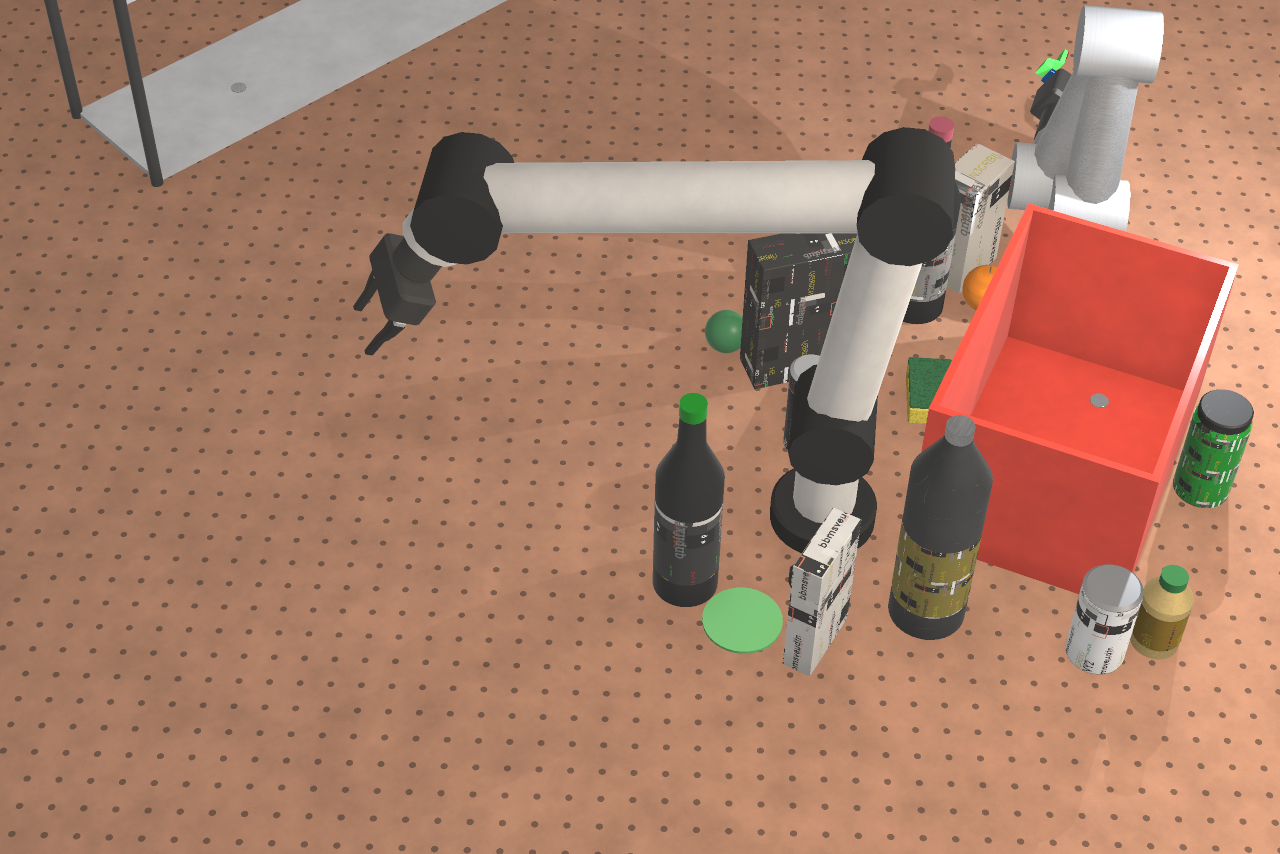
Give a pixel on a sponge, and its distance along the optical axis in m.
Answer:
(923,385), 2.557 m

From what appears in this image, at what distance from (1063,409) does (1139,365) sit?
119 millimetres

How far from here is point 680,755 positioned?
222.0 centimetres

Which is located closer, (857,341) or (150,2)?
(857,341)

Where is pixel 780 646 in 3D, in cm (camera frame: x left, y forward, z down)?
(-15.9, 232.1, 24.8)

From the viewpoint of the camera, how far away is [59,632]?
91.39 inches

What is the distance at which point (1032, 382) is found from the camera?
2.605m

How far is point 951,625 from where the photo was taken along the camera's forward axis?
91.37 inches

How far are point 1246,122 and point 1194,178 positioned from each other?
16.0 cm

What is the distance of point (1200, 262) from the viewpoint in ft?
8.040

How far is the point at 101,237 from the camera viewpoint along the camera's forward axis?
9.094 feet

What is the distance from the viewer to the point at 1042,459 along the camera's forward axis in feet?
7.391

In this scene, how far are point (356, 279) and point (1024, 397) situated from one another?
2.905ft

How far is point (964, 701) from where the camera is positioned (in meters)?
2.273

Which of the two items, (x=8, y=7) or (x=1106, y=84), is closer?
(x=1106, y=84)

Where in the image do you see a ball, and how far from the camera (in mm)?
(724, 331), 2598 mm

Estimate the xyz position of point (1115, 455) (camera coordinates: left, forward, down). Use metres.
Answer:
(-0.584, 2.522, 0.035)

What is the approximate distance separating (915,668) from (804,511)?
229mm
